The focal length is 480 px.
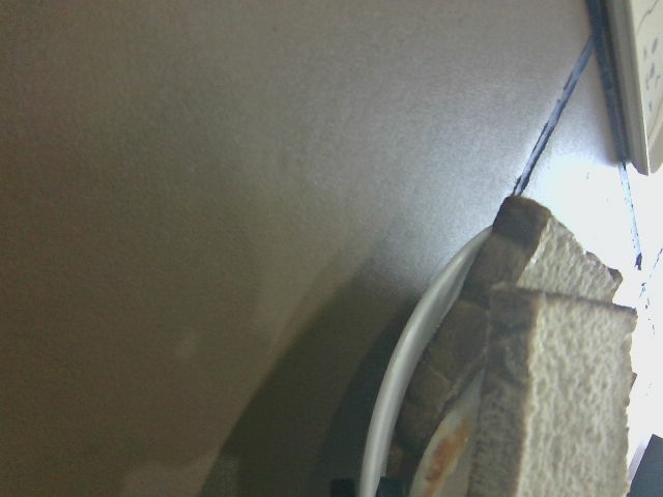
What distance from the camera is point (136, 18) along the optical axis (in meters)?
0.09

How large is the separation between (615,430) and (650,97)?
0.881 feet

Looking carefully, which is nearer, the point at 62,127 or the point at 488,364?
the point at 62,127

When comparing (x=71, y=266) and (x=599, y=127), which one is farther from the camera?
(x=599, y=127)

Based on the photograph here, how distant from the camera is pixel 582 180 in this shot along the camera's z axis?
0.957 feet

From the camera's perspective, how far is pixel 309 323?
0.15m

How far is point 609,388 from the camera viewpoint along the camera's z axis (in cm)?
16.8

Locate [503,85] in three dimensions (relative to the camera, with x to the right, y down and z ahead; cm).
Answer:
(6.9, -6.7, 19.5)

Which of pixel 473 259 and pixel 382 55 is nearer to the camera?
pixel 382 55

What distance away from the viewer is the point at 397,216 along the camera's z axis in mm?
171

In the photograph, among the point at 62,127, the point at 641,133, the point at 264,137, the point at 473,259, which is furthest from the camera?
the point at 641,133

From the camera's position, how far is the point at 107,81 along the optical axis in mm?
93

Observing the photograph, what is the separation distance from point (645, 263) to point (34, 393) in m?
0.54

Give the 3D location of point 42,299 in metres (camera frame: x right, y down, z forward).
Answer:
(-0.058, 0.010, 0.097)

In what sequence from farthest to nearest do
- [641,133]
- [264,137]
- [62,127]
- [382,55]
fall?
[641,133] > [382,55] > [264,137] > [62,127]

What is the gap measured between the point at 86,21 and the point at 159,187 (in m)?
0.04

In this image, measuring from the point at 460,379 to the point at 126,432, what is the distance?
9.8cm

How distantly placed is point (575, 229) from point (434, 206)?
0.551ft

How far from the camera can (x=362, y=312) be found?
173mm

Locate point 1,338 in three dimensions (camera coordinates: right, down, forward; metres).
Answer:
(-0.064, 0.017, 0.093)

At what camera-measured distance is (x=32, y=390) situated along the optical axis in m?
0.10

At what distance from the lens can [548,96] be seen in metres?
0.23

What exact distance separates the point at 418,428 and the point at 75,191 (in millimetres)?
120
